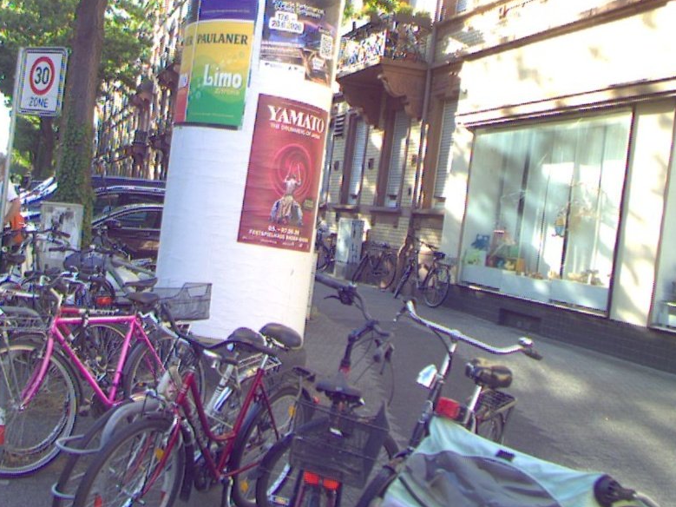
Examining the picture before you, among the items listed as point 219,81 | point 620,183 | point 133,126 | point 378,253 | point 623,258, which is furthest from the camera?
point 133,126

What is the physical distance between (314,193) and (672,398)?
435 cm

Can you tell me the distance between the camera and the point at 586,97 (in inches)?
480

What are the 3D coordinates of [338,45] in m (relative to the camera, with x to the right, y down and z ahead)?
(-0.01, -1.77, 7.59)

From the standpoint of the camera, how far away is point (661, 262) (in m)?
11.0

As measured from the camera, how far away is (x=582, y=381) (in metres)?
9.54

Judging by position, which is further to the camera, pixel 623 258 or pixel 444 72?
pixel 444 72

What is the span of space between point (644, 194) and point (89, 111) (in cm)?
767

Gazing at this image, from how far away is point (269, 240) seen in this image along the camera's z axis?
7.14m

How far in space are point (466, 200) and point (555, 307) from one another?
126 inches

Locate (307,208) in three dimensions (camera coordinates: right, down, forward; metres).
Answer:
(-0.28, -0.37, 7.41)

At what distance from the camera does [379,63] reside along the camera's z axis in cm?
1740

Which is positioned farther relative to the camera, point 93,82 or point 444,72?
point 444,72

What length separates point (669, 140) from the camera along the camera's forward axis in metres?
11.1

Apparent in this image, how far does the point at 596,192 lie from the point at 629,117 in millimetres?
1387

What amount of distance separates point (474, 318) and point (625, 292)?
11.7ft

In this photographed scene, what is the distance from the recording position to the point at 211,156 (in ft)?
23.4

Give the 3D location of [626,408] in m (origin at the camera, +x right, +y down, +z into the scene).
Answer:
(2.62, 1.37, 8.36)

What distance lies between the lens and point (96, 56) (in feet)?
40.2

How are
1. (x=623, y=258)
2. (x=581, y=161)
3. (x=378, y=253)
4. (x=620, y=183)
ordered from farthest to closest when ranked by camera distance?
(x=378, y=253) → (x=581, y=161) → (x=620, y=183) → (x=623, y=258)

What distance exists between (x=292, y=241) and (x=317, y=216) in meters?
0.44

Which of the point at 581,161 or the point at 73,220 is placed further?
the point at 581,161

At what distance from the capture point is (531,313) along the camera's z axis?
1338 cm
